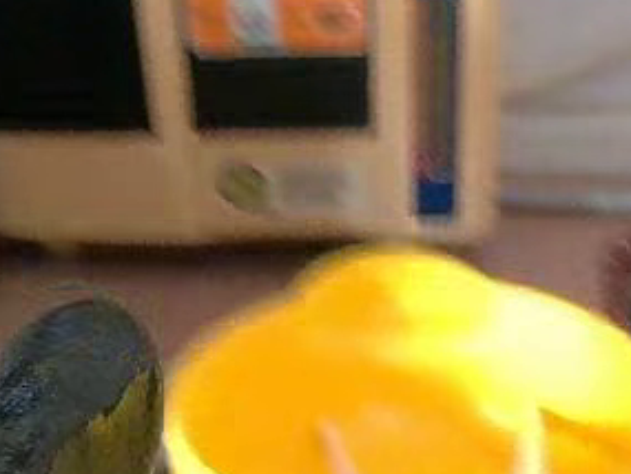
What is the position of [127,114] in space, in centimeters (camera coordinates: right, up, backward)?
(-7.3, 4.7, -35.9)

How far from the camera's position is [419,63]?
338mm

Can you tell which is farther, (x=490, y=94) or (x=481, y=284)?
(x=490, y=94)

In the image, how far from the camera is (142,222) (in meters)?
0.374

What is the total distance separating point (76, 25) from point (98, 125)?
38 millimetres

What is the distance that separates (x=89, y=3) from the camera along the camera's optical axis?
13.63 inches

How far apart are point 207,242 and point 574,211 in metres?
0.192

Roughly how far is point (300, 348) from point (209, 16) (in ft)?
0.518

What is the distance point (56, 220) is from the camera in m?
0.381

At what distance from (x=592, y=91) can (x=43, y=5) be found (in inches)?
11.41

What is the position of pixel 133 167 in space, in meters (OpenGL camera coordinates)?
(-0.072, 0.027, -0.366)

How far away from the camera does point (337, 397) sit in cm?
23.6

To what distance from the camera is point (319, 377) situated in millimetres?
235

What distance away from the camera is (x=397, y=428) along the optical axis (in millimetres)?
230

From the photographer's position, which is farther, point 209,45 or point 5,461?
point 209,45

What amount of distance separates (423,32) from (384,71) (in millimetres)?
21

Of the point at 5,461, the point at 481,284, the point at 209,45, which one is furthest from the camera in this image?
the point at 209,45

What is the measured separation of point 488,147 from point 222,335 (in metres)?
0.176

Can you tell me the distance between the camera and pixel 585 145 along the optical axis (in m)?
0.500

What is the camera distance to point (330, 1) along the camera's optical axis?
0.333 meters

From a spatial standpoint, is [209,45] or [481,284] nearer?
[481,284]

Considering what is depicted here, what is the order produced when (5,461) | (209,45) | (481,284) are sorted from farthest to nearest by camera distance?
1. (209,45)
2. (481,284)
3. (5,461)

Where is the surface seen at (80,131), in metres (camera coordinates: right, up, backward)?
(-0.092, 0.041, -0.365)
